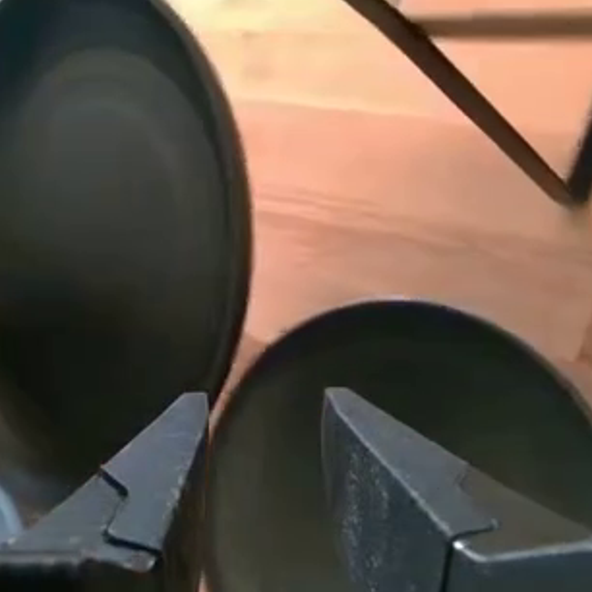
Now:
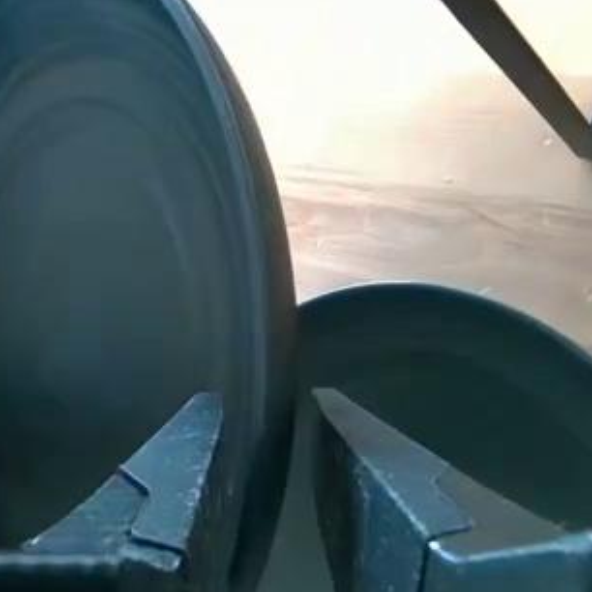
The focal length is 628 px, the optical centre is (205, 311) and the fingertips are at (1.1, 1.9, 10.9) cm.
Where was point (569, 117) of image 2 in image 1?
[540, 168]
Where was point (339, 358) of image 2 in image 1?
[347, 360]
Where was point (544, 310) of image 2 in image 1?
[519, 327]
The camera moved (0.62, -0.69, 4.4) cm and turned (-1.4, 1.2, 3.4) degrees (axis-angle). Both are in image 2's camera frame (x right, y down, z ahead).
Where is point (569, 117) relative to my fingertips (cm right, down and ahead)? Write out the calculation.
Same point in image 1: (540, 168)
Lens distortion: small
Without the rotation = (540, 168) rotated by (1.4, -1.2, -3.4) degrees = (516, 134)
Parallax in x = 516 - 569 = -53 px
Pixels from centre = 516 - 205 = 311 px
Depth = (focal length · move right - pixels from centre · move ahead) / parallax = (628 · 0.62 - 311 · 4.4) / (-53) = (389.36 - 1368.4) / (-53) = -979.04 / (-53) = 18.5 cm
Right of the camera = (x - centre x) · depth / focal length = (569 - 205) · 18.5 / 628 = 10.7 cm
Down from the camera = (y - centre y) · depth / focal length = (117 - 311) · 18.5 / 628 = -5.7 cm
Offset = (right, down, depth) - fingertips = (10.7, -5.7, 18.5) - (1.1, 1.9, 10.9) = (9.6, -7.6, 7.6) cm
Between the fingers? no
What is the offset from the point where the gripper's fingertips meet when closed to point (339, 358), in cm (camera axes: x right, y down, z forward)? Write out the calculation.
Same point in image 1: (347, 360)
Lens distortion: small, but the parallax is too slight for a reliable depth
Depth ≈ 25.4 cm
Right of the camera = (x - centre x) · depth / focal length = (339 - 205) · 25.4 / 628 = 5.4 cm
Down from the camera = (y - centre y) · depth / focal length = (358 - 311) · 25.4 / 628 = 1.9 cm
Offset = (right, down, depth) - fingertips = (5.4, 1.9, 25.4) - (1.1, 1.9, 10.9) = (4.3, 0.0, 14.5) cm
Between the fingers? no
